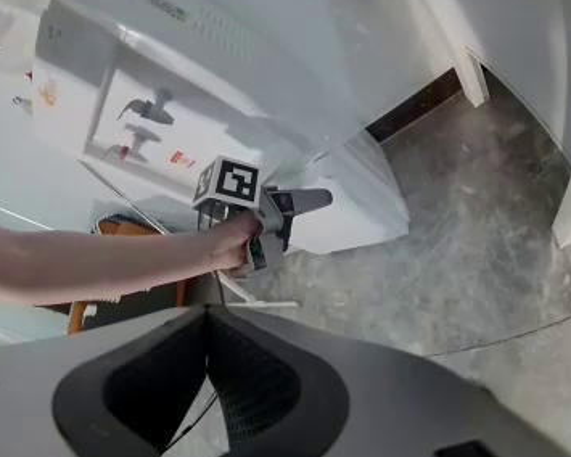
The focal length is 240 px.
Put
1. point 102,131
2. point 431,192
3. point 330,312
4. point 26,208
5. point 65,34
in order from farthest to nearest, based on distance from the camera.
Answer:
point 26,208
point 330,312
point 431,192
point 102,131
point 65,34

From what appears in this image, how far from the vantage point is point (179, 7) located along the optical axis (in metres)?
0.256

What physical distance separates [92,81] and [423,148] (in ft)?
2.642

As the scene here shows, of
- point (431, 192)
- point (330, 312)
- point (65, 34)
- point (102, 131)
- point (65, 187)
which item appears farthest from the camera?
point (65, 187)

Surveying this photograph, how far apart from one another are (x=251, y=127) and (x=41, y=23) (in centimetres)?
33.4

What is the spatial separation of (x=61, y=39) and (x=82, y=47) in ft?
0.098

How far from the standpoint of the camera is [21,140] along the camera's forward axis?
0.538 metres

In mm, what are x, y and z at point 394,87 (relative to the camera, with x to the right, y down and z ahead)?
(314, -356, 594)

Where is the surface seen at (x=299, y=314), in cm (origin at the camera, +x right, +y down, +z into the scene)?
(5.5, 28.5, 82.7)

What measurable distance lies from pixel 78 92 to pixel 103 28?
0.112m

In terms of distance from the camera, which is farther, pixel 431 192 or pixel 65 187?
pixel 65 187

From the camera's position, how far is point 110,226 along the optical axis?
3.221 ft

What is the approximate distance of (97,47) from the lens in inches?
6.81

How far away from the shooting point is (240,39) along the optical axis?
35.5cm

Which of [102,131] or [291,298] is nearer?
[102,131]

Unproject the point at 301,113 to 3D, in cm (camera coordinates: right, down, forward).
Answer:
(3.5, -19.2, 39.1)

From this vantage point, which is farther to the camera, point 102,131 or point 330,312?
point 330,312

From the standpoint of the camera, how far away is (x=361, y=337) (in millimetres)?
668

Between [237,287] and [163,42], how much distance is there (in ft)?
2.630

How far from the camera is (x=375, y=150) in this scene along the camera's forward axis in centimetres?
68.9

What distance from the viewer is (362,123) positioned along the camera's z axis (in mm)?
698

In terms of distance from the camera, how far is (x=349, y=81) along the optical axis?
56.8 centimetres

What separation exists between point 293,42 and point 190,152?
347 millimetres
